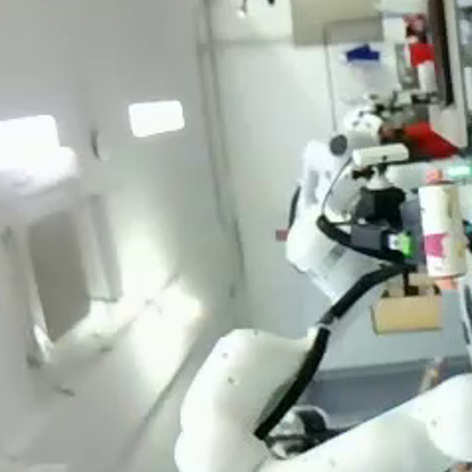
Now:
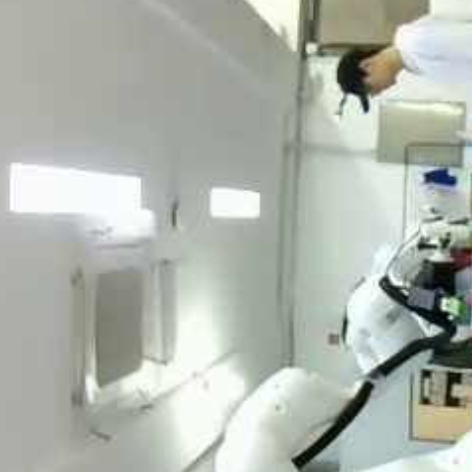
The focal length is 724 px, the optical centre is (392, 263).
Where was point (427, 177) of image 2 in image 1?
[349, 55]
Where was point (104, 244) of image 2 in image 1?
[28, 195]
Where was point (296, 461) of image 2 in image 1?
[261, 432]
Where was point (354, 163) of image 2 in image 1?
[271, 51]
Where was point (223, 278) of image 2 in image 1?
[157, 197]
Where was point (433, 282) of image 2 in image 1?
[376, 214]
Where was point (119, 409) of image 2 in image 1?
[78, 359]
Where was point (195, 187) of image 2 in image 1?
[112, 110]
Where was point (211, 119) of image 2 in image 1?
[117, 38]
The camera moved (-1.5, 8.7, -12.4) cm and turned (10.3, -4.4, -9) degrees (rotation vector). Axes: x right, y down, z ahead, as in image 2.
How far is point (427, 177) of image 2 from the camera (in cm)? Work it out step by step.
In image 1: (349, 55)
Lens distortion: too large to triangulate
Depth ~ 616.8 cm
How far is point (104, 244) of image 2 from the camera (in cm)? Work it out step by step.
In image 1: (28, 195)
Lens distortion: too large to triangulate
Depth ~ 300.2 cm
